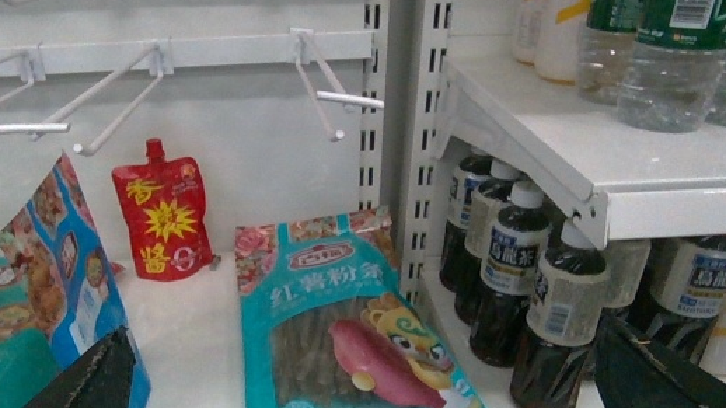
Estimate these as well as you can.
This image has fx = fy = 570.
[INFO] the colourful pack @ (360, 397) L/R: right
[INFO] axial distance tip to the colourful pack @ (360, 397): 0.257 metres
